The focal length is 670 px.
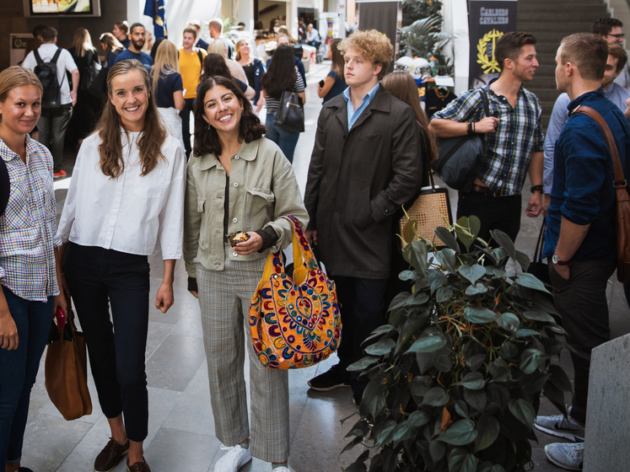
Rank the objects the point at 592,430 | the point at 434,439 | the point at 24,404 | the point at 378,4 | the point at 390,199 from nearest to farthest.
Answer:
the point at 434,439 < the point at 592,430 < the point at 24,404 < the point at 390,199 < the point at 378,4

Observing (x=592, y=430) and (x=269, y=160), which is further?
(x=269, y=160)

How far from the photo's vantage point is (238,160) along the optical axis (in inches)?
111

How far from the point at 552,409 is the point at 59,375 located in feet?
8.16

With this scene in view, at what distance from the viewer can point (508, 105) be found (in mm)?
3815

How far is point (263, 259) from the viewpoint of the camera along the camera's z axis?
2825mm

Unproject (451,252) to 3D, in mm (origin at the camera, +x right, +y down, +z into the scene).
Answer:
(416, 50, 2052)

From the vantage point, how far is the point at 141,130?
280 cm

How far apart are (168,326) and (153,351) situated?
38 centimetres

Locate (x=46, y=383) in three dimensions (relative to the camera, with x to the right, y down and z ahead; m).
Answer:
(-1.18, 0.65, 2.92)

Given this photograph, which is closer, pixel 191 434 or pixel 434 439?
pixel 434 439

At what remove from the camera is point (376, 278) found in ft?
11.2

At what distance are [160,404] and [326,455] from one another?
39.3 inches

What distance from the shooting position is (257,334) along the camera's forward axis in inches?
105

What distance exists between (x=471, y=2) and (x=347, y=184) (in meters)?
5.87

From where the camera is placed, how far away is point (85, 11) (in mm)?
10970

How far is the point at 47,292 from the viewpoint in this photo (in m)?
2.62

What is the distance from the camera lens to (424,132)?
3.55 m

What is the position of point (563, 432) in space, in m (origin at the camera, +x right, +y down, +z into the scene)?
(1.23, 0.97, 3.33)

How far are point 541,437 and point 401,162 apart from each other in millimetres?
1535

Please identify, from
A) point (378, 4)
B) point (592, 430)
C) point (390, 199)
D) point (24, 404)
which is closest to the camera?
point (592, 430)

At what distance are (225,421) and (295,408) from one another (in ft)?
2.28
